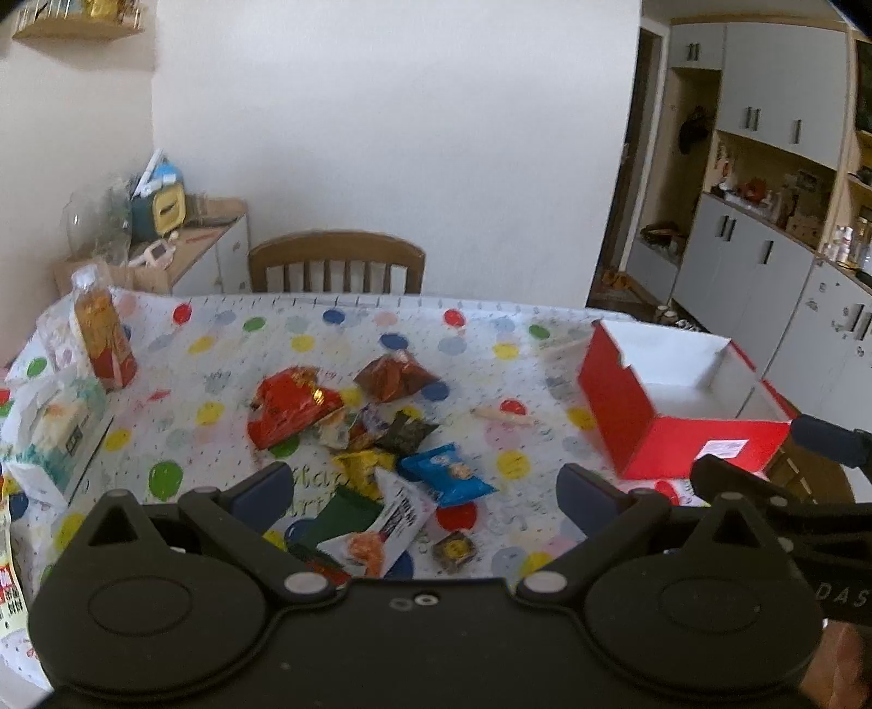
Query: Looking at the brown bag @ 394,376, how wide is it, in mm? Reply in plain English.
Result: The estimated width of the brown bag @ 394,376 is 79 millimetres.
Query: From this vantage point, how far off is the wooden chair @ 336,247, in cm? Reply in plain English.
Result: In camera coordinates, the wooden chair @ 336,247 has a depth of 97.0 centimetres.
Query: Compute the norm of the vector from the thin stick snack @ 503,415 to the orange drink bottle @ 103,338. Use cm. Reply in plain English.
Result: A straight line from the thin stick snack @ 503,415 to the orange drink bottle @ 103,338 would be 56.7 centimetres long.
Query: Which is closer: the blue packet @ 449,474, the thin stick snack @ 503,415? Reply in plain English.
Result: Between the blue packet @ 449,474 and the thin stick snack @ 503,415, the one closer to the camera is the blue packet.
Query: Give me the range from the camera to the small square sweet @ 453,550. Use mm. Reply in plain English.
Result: The small square sweet @ 453,550 has a depth from the camera of 333 millimetres.
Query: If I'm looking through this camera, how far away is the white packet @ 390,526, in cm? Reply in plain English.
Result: The estimated depth of the white packet @ 390,526 from the camera is 32.9 centimetres.
